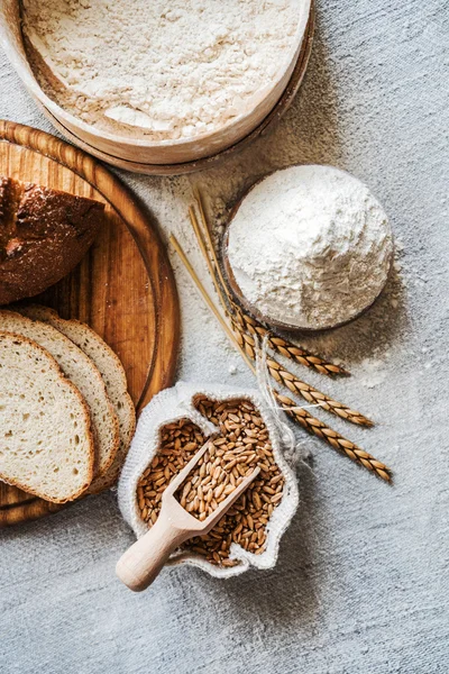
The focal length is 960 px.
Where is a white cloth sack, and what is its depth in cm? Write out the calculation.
Location: (149, 447)
Opposite edges: (152, 400), (275, 562)
Apparent size = sqrt((275 - 152)^2 + (562 - 400)^2) = 203 px
Physical size: about 11.6 cm
Distance from the camera = focal length * physical size / apparent size = 960 * 11.6 / 203 = 54.9 cm
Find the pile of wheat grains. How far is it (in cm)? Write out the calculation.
Location: (218, 476)
Opposite edges: (204, 395), (229, 564)
Apparent size = sqrt((229 - 204)^2 + (564 - 395)^2) = 171 px
Physical size: about 9.8 cm
Distance from the camera = focal length * physical size / apparent size = 960 * 9.8 / 171 = 55.0 cm
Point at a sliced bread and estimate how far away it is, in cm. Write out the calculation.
Location: (109, 379)
Opposite edges: (53, 309), (118, 475)
Apparent size = sqrt((118 - 53)^2 + (475 - 309)^2) = 178 px
Physical size: about 10.6 cm
Distance from the camera = focal length * physical size / apparent size = 960 * 10.6 / 178 = 57.2 cm
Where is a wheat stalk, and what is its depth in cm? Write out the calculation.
Location: (284, 399)
Opposite edges: (170, 239), (385, 480)
Apparent size = sqrt((385 - 170)^2 + (480 - 239)^2) = 323 px
Physical size: about 19.4 cm
Distance from the camera = focal length * physical size / apparent size = 960 * 19.4 / 323 = 57.7 cm
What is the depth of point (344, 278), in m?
0.531
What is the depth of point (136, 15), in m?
0.523
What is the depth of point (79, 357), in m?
0.563
